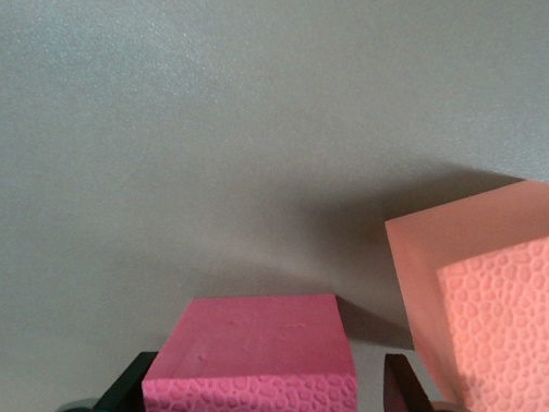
the red cube seen at (252, 385) separation from fingertips ... 5.1 cm
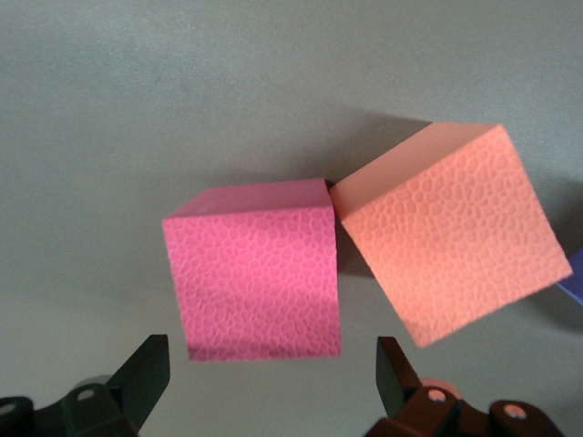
the orange cube seen at (451, 241) separation from fingertips ... 9.6 cm
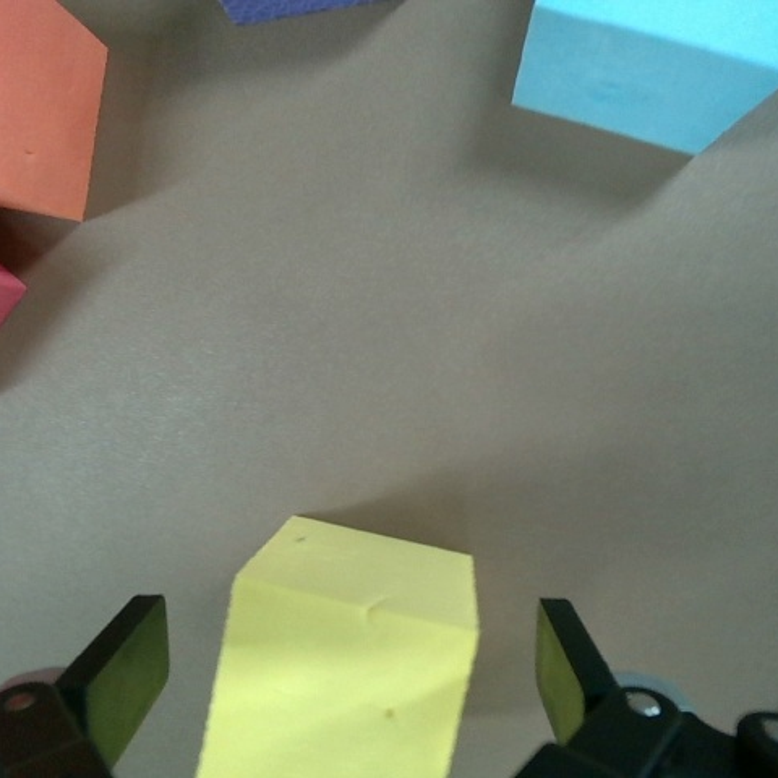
the yellow cube seen at (347, 665) separation from fingertips ... 1.1 cm
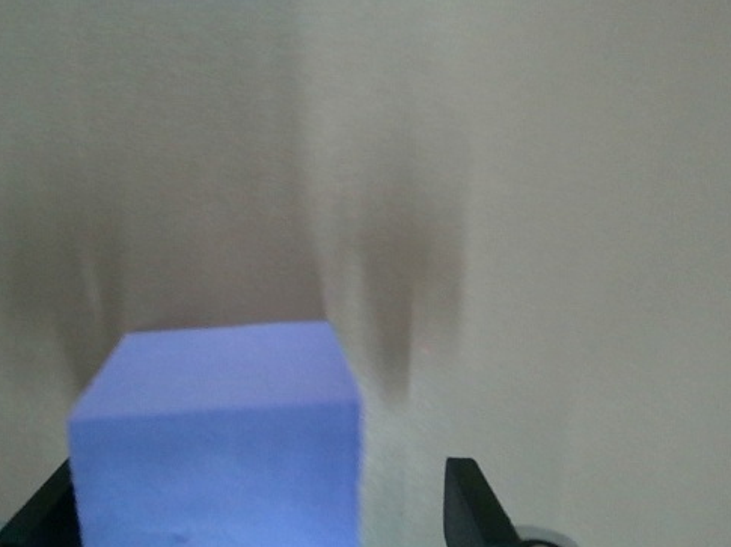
the purple cube separation from fingertips ... 5.5 cm
